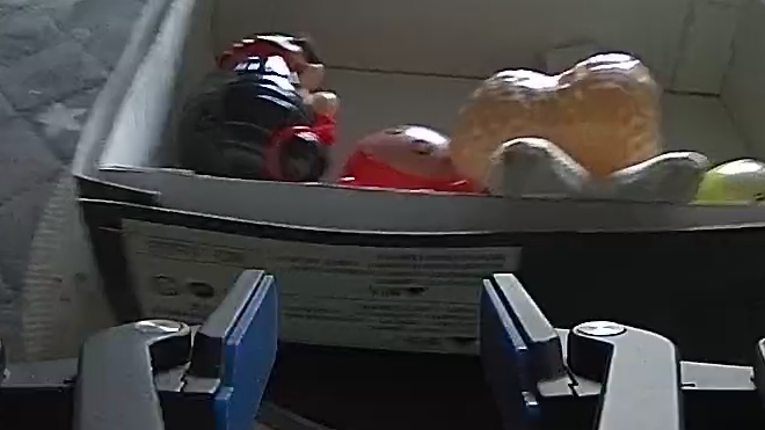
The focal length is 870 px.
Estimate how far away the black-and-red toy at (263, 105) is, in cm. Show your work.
Actual size ≈ 5.4 cm
Opposite edges: (197, 101), (336, 111)
Apparent size = √((336 - 197)² + (111 - 101)²) = 139 px
Depth = focal length · actual size / apparent size = 870 · 5.4 / 139 = 33.8 cm
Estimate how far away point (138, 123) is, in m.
0.30
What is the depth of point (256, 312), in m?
0.12
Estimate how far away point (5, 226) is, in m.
0.33
